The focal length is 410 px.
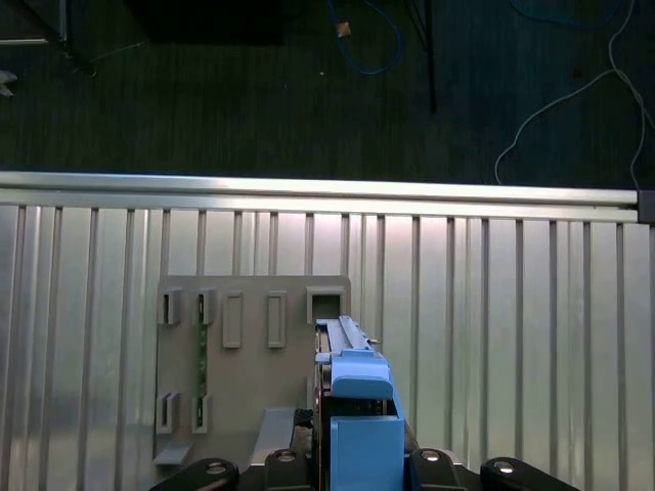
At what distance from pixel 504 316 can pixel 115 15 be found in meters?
1.471

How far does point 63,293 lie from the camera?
43.7cm

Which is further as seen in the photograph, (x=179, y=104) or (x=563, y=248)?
(x=179, y=104)

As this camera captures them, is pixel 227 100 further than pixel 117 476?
Yes

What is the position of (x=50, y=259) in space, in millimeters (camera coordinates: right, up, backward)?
(-303, -9, -438)

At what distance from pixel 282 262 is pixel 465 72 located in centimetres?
116.8

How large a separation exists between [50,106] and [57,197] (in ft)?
3.551

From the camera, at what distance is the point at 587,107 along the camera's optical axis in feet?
4.366

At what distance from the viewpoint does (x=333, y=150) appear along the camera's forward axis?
1283 mm

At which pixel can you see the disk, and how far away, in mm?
[357,393], 107 mm

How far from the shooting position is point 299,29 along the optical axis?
1305 millimetres

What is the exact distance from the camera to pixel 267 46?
1.299 m

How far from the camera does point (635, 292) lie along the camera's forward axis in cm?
46.2

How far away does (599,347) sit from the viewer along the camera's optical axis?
1.500ft

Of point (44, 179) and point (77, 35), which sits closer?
point (44, 179)

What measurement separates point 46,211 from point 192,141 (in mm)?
891

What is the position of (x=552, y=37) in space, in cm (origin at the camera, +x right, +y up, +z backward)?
(74.9, 71.3, -133.6)

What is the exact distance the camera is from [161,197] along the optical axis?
445 mm

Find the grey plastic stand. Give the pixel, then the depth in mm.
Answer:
(257, 339), 428 mm

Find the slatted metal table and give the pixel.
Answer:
(512, 308)
